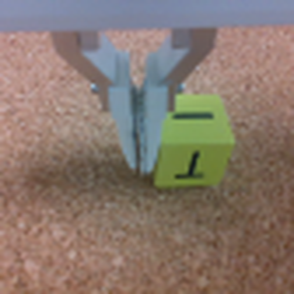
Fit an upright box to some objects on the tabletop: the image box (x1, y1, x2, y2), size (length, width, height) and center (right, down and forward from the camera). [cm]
- yellow-green cube: [154, 94, 234, 189], [3.4, 2.9, 4.0], [2.1, -0.1, 18.4] cm

